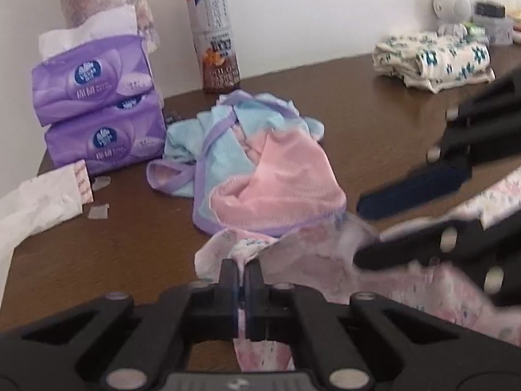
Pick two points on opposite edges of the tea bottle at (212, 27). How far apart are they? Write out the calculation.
True size ≈ 6.2 cm
Endpoints: (191, 31), (231, 24)
Apparent size = √((231 - 191)² + (31 - 24)²) = 41 px
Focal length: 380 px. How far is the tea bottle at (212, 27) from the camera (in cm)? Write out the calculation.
Depth = focal length · true size / apparent size = 380 · 6.2 / 41 = 57.5 cm
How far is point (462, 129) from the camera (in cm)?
16.0
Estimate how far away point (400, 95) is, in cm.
49.6
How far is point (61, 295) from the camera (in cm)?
26.6
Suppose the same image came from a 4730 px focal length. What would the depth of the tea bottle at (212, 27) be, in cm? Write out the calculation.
Depth = focal length · true size / apparent size = 4730 · 6.2 / 41 = 715.3 cm
